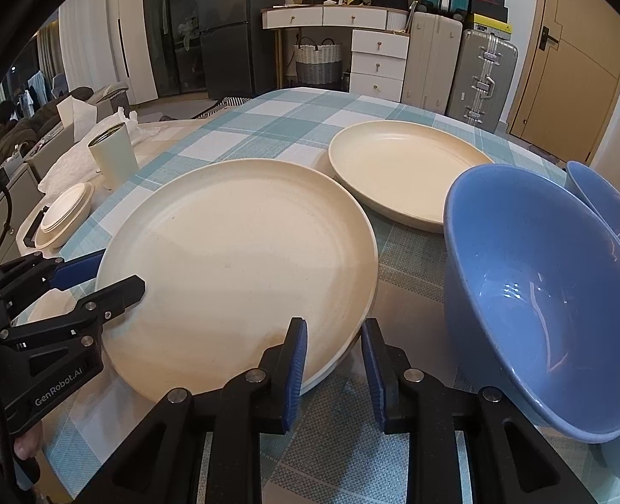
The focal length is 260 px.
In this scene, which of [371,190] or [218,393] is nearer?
[218,393]

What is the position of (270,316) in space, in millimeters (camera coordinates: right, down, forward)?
(-22, 35, 142)

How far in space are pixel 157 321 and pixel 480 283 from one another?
0.22 metres

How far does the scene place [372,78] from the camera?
1576mm

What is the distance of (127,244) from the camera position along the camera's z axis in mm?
184

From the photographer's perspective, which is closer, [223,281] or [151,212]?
[223,281]

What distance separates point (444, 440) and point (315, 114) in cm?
46.8

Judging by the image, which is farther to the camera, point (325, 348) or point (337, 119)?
point (337, 119)

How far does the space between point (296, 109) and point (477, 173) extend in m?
0.39

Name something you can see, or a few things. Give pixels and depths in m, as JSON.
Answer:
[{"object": "glossy blue bowl", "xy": [548, 300], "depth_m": 0.145}]

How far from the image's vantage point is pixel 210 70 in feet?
6.23

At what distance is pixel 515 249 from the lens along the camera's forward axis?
161 mm

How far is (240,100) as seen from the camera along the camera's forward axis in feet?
6.50

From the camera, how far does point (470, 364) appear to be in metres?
0.09

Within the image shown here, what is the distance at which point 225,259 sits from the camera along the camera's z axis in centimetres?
16.4

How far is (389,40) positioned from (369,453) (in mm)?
2015

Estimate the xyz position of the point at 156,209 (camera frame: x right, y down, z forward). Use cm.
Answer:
(-14.1, -4.0, 20.7)

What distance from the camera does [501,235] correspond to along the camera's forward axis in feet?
0.52
